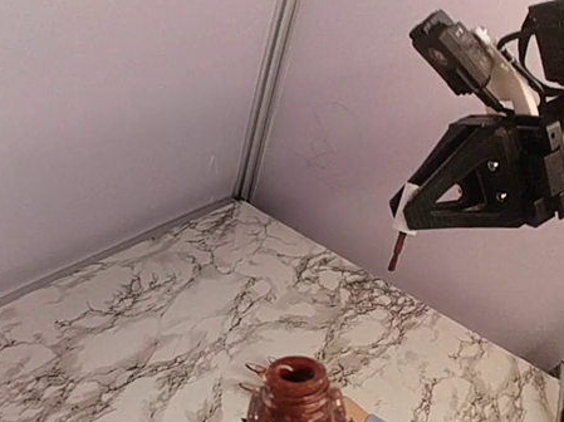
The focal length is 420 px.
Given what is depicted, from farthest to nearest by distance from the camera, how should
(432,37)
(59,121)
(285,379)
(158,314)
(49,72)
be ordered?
(158,314) > (59,121) > (49,72) > (432,37) > (285,379)

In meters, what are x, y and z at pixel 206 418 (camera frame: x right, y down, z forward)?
(-0.084, 0.226, 0.421)

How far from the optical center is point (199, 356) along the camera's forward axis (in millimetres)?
497

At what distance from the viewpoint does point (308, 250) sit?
29.87 inches

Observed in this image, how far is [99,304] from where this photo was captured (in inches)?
20.76

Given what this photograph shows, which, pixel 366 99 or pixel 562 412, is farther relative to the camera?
pixel 366 99

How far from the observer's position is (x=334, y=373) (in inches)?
20.40

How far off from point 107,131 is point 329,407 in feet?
1.882

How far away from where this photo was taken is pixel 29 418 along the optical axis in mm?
356

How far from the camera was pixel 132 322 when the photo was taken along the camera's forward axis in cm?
51.8

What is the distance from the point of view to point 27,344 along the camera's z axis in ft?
1.428

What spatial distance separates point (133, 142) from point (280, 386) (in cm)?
60.3

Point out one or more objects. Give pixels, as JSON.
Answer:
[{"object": "red-tipped brush", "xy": [393, 260]}]

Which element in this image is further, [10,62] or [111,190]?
[111,190]

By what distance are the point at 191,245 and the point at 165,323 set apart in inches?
7.35

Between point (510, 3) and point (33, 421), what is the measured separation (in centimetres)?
82.5

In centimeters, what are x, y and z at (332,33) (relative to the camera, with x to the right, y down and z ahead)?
(8.7, -31.6, 70.6)

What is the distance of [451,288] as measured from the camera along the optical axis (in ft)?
2.362
